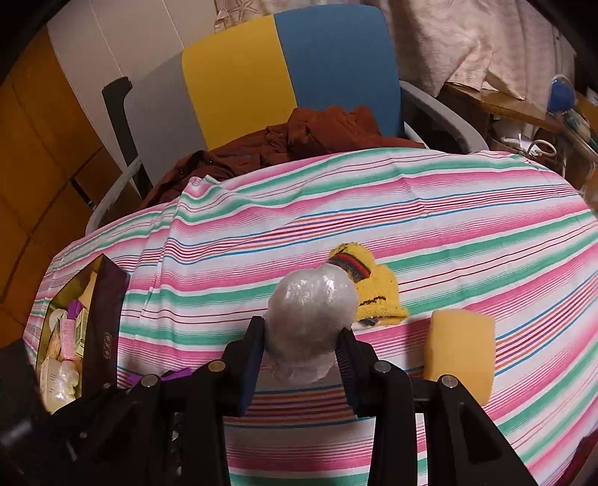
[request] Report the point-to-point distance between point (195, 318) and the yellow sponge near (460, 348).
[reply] Estimated: 24.0 centimetres.
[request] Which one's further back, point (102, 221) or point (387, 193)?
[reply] Point (102, 221) is the farther one.
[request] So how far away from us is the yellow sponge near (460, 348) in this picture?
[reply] 11.9 centimetres.
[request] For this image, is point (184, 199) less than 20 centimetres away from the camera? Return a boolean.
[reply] false
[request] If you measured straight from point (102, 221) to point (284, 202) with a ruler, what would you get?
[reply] Straight line: 82.1 centimetres.
